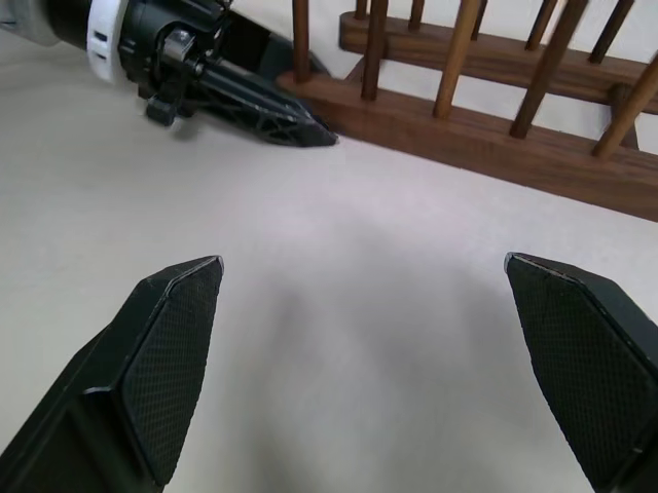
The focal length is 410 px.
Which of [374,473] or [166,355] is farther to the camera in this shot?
[374,473]

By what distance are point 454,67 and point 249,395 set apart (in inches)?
6.11

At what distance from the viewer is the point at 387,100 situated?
20.2 centimetres

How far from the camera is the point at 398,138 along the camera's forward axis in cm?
19.9

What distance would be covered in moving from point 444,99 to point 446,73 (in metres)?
0.011

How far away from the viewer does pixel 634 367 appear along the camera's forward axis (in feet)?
0.198

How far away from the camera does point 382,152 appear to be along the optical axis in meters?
0.200

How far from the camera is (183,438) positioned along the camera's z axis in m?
0.076

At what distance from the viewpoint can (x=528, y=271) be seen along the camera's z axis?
9.2cm

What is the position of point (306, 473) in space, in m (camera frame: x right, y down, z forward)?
(-0.005, 0.063, 0.110)

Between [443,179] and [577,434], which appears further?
[443,179]

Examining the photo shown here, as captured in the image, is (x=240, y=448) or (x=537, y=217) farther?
(x=537, y=217)

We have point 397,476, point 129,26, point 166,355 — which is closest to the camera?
point 166,355

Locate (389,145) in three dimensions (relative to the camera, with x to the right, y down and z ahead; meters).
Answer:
(0.033, -0.050, 0.203)

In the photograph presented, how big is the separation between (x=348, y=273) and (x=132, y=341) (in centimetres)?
9.8

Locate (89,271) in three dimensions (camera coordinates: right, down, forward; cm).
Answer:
(-8.8, 1.0, 15.2)

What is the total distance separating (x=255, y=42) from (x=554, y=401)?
211 mm

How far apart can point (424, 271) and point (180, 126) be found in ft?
0.471

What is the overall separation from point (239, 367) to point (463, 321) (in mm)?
75

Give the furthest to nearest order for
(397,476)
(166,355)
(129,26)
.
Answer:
1. (129,26)
2. (397,476)
3. (166,355)

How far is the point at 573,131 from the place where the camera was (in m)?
0.212

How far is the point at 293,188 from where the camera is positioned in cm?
18.1

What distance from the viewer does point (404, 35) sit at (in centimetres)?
25.3
